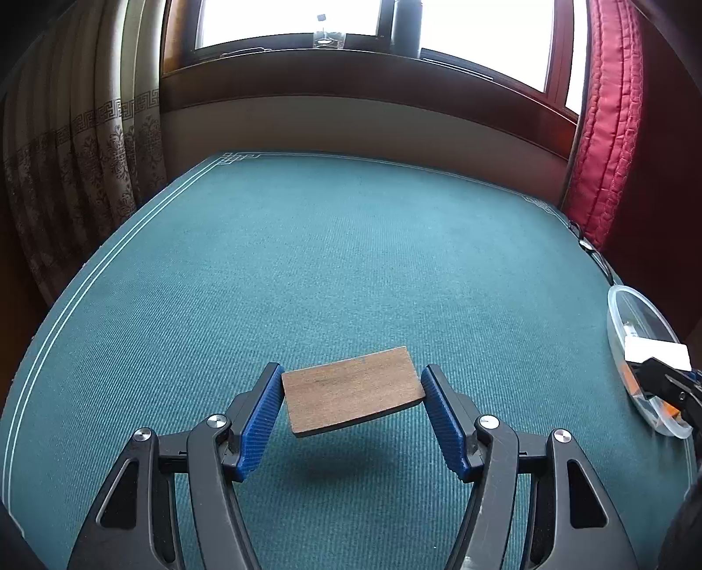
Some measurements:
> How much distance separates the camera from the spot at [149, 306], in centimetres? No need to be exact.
17
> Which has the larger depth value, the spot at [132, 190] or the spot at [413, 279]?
spot at [132, 190]
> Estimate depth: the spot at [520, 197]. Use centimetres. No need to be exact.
47
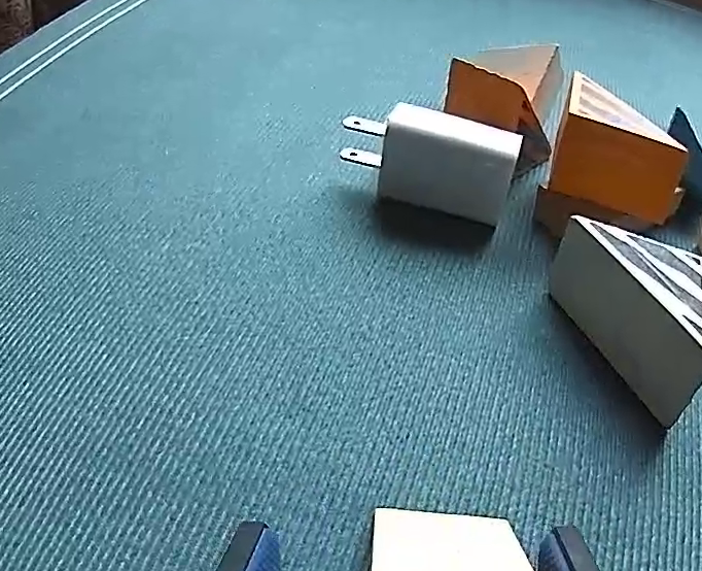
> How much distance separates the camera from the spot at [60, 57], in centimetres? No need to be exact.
31
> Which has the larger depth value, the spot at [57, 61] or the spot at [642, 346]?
spot at [57, 61]
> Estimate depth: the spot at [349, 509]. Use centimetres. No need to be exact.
13
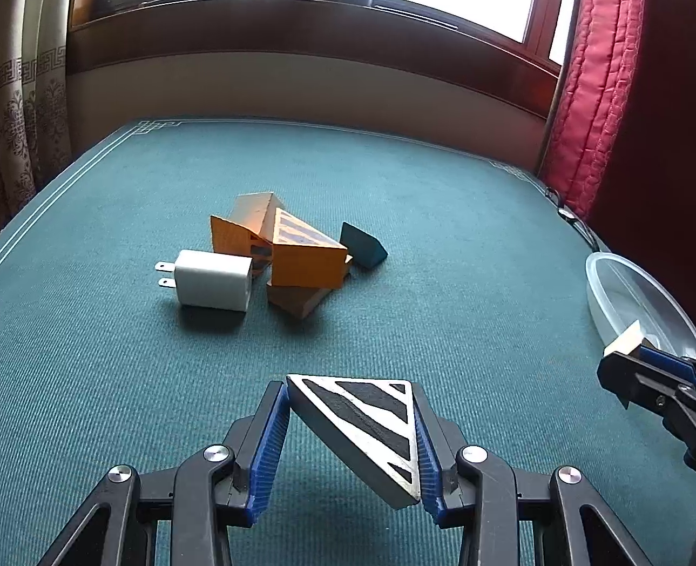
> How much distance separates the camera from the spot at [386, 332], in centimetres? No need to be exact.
20
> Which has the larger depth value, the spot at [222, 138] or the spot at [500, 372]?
spot at [222, 138]
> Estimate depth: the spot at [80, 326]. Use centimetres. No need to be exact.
15
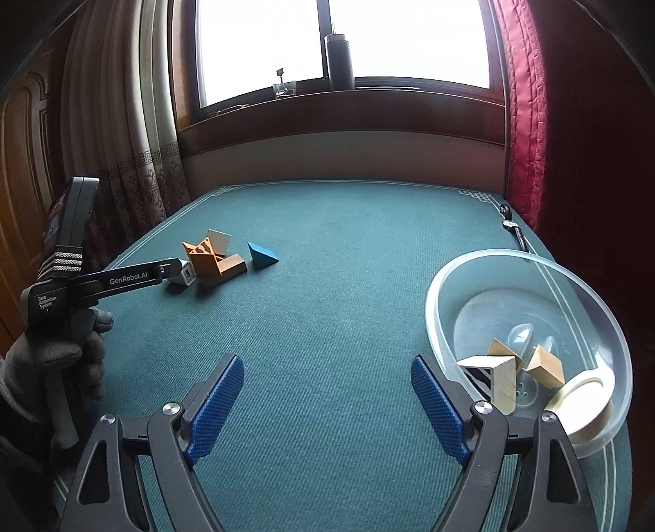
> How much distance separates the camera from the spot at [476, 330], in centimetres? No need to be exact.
20
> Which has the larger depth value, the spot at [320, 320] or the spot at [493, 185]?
spot at [493, 185]
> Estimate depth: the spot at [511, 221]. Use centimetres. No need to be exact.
35
